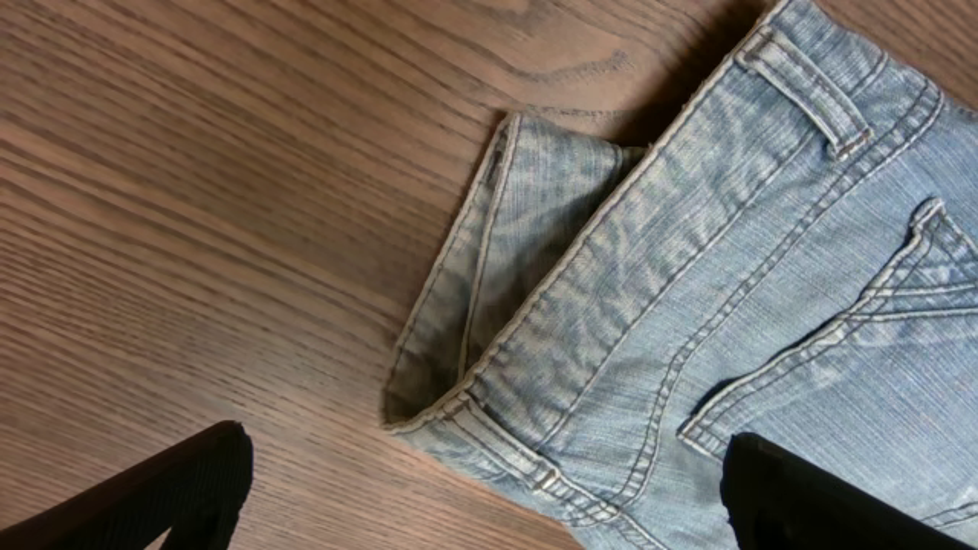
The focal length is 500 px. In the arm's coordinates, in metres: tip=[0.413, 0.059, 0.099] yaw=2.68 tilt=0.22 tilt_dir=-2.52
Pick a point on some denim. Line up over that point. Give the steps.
Denim: at (705, 287)
Spot straight below the gripper: (460, 292)
Offset right in the image ≈ 0.102 m
Offset up in the image ≈ 0.000 m
Image right, in the arm's axes = (cos(yaw), sin(yaw)) = (cos(2.68), sin(2.68)) = (-0.895, 0.445)
Image up, in the arm's axes = (-sin(yaw), cos(yaw)) = (-0.445, -0.895)
Move = offset right * image right + offset up * image up = 0.102 * (-0.895, 0.445) + 0.000 * (-0.445, -0.895) = (-0.091, 0.045) m
New position = tip + move = (0.413, 0.059) + (-0.091, 0.045) = (0.322, 0.104) m
Length of the move = sqrt((-0.091)^2 + 0.045^2) = 0.102 m
Lined up to begin with (within 0.02 m)? 0.102 >= 0.02, so no
